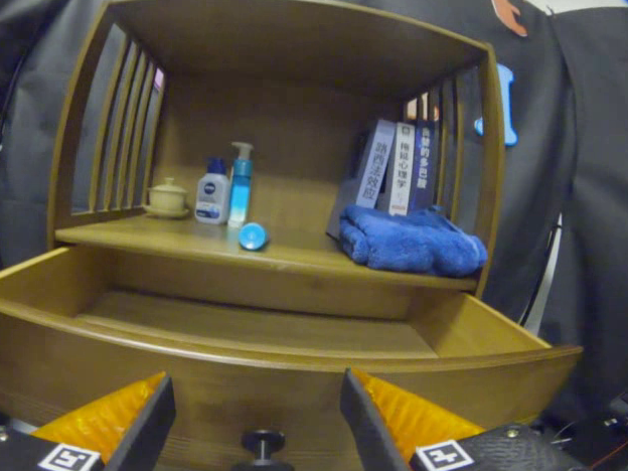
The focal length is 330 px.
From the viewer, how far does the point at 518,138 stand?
0.799 metres

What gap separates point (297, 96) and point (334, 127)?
0.113m

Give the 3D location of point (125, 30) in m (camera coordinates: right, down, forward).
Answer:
(-0.284, -0.397, 0.370)

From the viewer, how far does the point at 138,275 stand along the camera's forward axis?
428 mm

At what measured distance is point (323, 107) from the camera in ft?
2.220

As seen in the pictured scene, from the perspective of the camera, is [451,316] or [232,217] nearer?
[451,316]

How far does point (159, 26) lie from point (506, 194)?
0.925m

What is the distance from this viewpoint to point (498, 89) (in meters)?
0.369

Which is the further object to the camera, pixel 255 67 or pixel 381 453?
pixel 255 67

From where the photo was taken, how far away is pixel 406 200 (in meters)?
0.548

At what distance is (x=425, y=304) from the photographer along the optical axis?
1.510 ft

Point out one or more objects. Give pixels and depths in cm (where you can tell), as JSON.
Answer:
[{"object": "small lidded jar", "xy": [166, 197], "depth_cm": 55.4}, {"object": "folded blue towel", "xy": [411, 243], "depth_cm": 37.0}, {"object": "small blue ball", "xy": [253, 236], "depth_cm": 37.1}, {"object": "countertop", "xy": [174, 243], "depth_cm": 35.4}, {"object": "wooden drawer", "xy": [255, 361]}, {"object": "top panel", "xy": [295, 19], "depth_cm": 38.6}]

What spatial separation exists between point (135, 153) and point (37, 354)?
0.520 m

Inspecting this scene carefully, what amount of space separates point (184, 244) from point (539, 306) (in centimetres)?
119.4

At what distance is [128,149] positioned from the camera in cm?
49.0

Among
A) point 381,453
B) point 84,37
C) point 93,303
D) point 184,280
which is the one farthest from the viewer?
point 84,37

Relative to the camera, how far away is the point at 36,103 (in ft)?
1.606

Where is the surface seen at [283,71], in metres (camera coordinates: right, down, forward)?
(-0.049, -0.390, 0.604)
